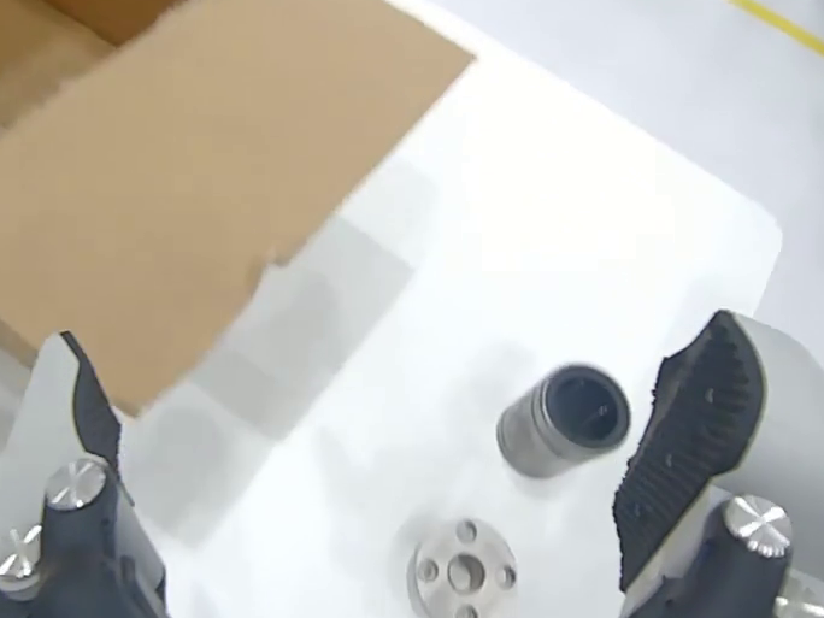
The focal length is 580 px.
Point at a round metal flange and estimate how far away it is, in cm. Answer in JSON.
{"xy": [460, 569], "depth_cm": 31.5}
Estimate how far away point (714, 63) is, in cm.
167.5
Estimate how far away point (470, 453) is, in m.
0.357
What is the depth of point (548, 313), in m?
0.408
